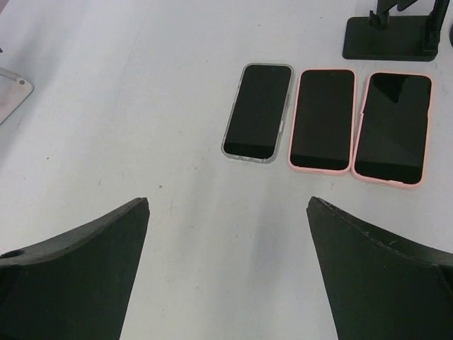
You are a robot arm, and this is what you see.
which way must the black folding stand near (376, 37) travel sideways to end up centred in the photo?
Left.

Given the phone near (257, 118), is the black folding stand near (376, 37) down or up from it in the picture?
Up.

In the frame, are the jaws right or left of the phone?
Left.

